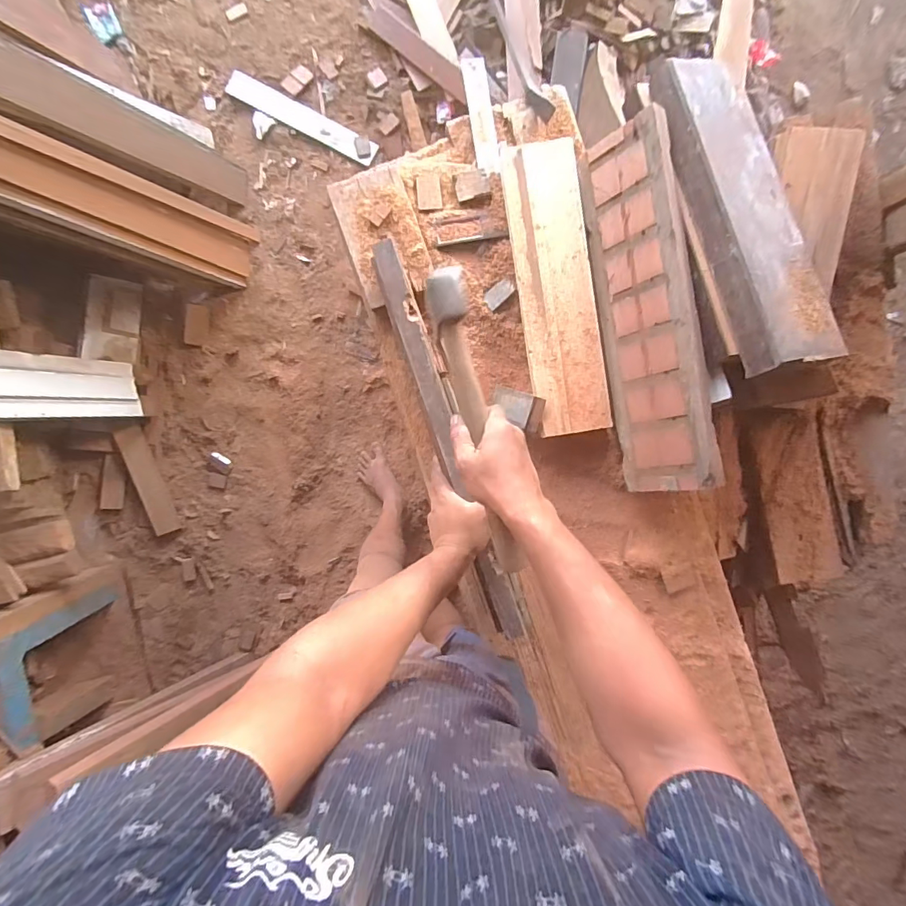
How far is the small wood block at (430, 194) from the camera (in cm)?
72.9
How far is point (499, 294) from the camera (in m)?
0.718
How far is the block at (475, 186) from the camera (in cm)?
71.8
